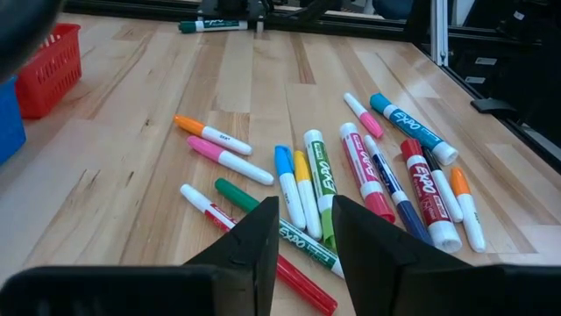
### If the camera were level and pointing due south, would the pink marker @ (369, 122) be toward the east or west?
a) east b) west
b

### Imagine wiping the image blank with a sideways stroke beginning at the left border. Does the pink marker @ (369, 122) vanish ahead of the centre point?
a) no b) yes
a

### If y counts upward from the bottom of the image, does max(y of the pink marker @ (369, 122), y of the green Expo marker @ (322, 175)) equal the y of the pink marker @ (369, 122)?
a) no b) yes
b

